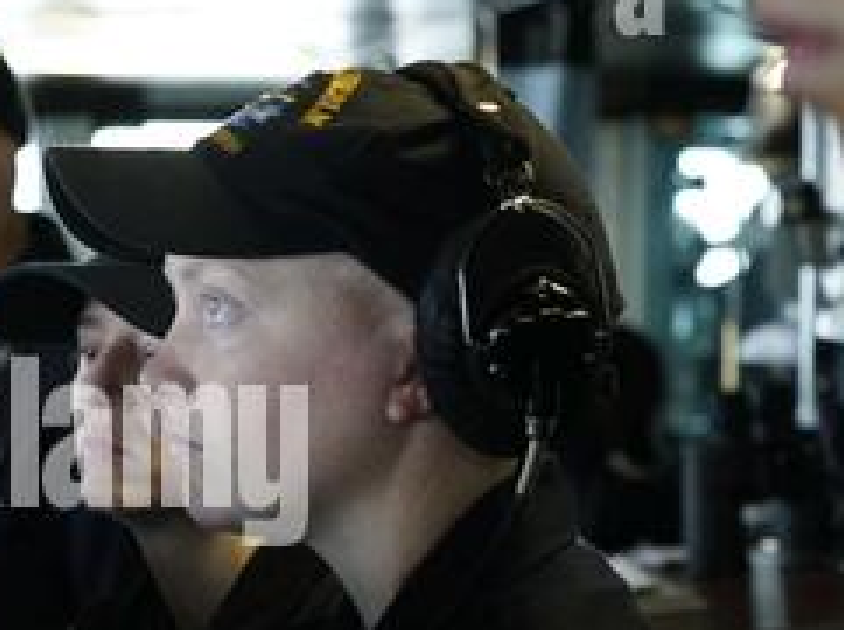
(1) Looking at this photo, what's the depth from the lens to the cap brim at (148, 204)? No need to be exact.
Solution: ~65 in
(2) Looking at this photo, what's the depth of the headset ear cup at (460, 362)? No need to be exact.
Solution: ~62 in
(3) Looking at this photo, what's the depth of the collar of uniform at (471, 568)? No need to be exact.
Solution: ~61 in
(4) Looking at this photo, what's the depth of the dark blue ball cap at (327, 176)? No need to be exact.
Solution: ~62 in
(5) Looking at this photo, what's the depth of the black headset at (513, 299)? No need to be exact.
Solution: ~61 in
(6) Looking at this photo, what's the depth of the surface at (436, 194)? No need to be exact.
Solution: ~62 in
